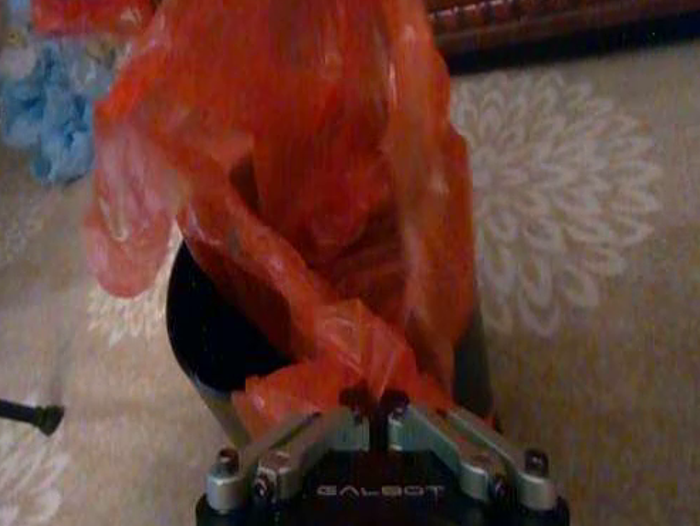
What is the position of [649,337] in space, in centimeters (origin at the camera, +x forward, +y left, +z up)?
(48.5, -31.1, -5.8)

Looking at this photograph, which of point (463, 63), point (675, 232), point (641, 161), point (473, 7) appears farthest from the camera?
point (463, 63)

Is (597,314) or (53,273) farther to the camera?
(53,273)

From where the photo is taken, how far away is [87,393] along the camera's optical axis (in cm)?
66.6

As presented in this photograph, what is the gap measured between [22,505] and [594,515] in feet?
2.166

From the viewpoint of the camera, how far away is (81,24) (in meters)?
0.973

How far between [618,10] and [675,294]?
32.6 cm

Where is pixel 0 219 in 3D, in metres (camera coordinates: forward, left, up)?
(1.098, 0.854, 0.080)

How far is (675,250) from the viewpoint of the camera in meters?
0.530

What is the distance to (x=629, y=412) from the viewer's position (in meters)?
0.452

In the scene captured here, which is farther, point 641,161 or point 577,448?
point 641,161

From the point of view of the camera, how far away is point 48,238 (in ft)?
3.201

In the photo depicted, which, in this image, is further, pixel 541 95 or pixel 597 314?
pixel 541 95

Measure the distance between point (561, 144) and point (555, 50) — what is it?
8.00 inches

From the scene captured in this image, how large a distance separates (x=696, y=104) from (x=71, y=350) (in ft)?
3.191

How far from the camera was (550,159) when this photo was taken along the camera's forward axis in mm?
672

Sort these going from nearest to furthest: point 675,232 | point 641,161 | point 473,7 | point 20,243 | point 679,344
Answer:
point 679,344
point 675,232
point 641,161
point 473,7
point 20,243

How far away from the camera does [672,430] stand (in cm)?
43.3

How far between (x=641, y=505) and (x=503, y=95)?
0.532 metres

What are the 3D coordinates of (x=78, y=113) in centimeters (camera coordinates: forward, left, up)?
(111.7, 67.4, 27.9)

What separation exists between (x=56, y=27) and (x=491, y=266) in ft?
3.265

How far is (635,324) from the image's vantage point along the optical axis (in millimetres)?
497

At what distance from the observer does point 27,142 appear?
108.6 cm
